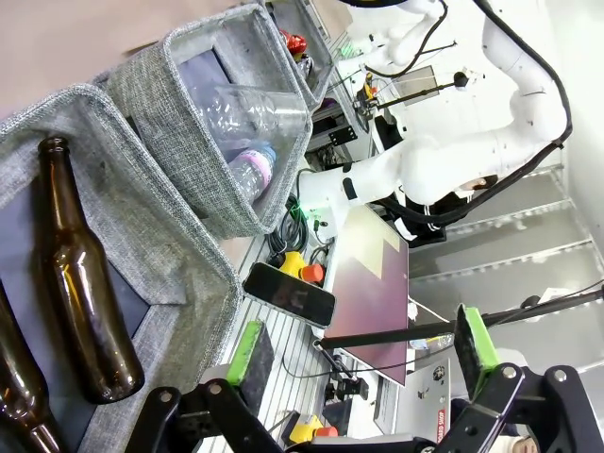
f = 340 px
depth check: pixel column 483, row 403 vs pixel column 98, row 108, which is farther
Pixel column 98, row 108 is farther.

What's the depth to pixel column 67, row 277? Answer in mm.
Looks like 191 mm.

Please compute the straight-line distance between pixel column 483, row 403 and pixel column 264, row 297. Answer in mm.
~492 mm

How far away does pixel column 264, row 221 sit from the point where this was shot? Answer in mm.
About 354 mm from the camera.

